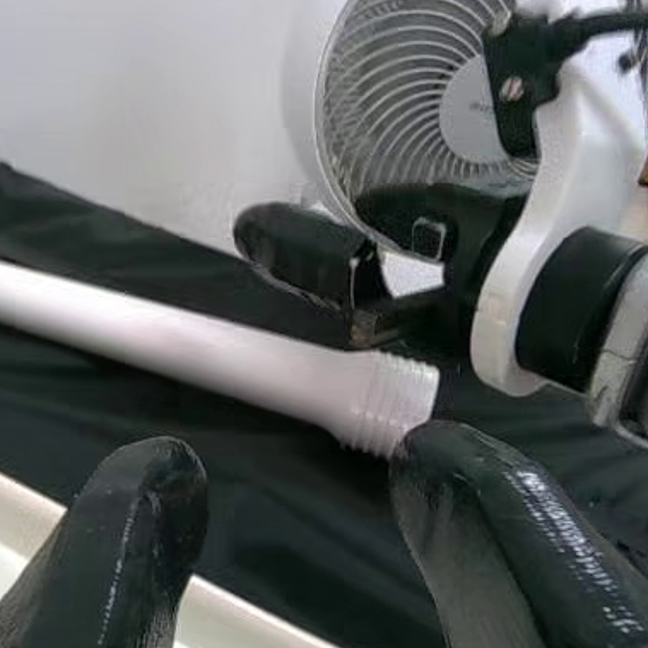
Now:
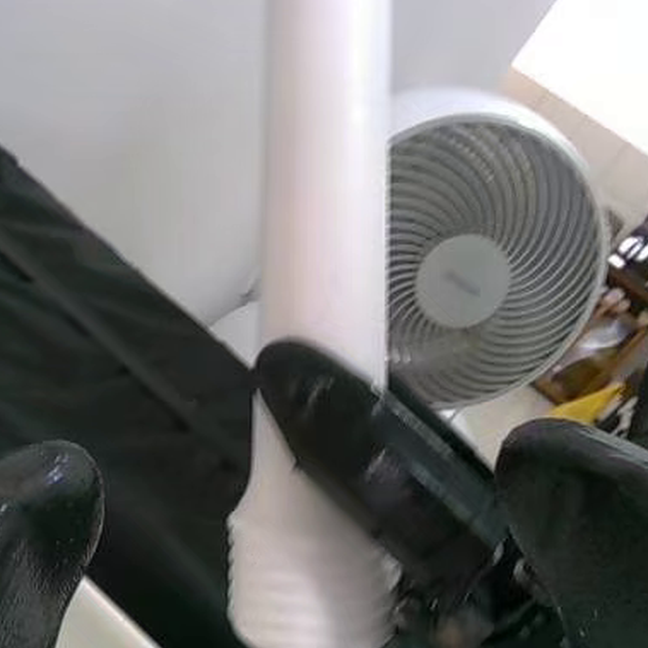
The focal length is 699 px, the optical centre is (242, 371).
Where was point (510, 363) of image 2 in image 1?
hidden
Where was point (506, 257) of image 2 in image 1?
hidden
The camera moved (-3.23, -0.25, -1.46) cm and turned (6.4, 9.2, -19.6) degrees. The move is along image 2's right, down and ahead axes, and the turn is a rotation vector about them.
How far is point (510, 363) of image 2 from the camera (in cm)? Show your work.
Match in image 1: hidden, so can't triangulate
Depth ~ 60.4 cm
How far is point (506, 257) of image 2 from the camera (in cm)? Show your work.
Match in image 1: hidden, so can't triangulate
Depth ~ 55.8 cm
